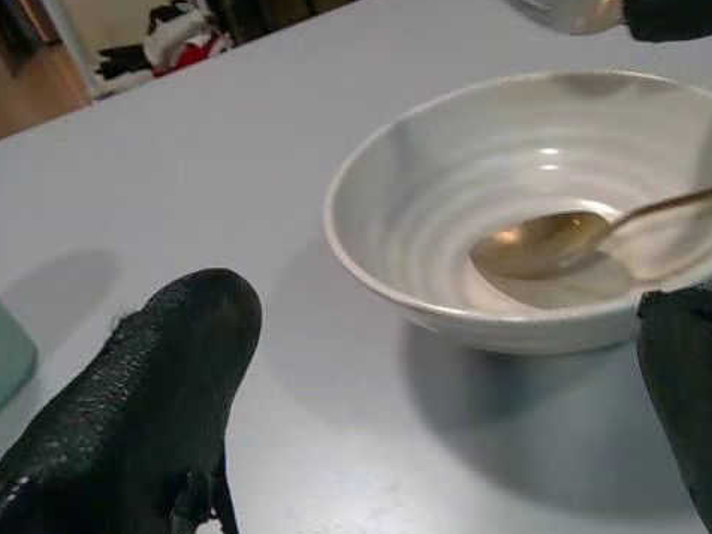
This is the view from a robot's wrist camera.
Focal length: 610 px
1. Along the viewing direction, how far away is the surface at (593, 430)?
From the lens, the surface at (593, 430) is about 0.211m away.
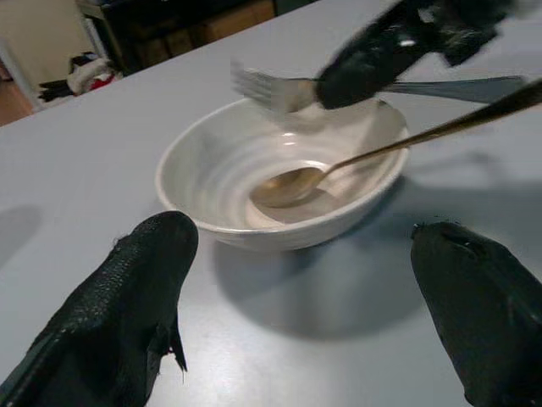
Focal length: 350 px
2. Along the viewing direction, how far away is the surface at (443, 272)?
From the lens, the surface at (443, 272) is about 0.084m away.
